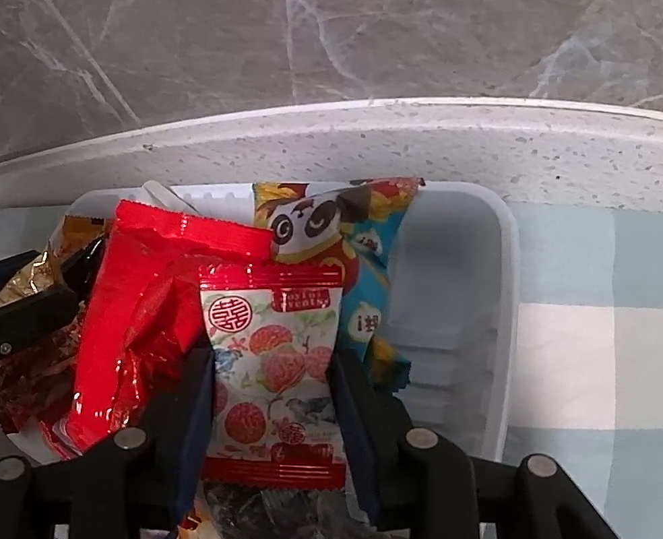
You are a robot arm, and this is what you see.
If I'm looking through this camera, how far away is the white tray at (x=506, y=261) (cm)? ~14.6 centimetres
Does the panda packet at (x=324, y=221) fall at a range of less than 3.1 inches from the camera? nope
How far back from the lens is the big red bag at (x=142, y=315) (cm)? ~12.3 centimetres
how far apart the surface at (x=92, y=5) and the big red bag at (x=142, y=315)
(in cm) ~14.8 centimetres
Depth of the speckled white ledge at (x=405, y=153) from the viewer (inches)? ~6.9 inches
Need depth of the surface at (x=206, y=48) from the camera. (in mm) ~159 millimetres
